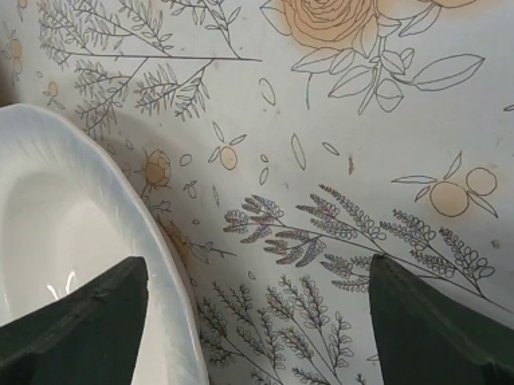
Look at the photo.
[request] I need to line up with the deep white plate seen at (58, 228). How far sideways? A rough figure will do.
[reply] 110 mm left.
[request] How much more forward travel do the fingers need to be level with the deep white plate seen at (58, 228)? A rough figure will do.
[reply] 90 mm.
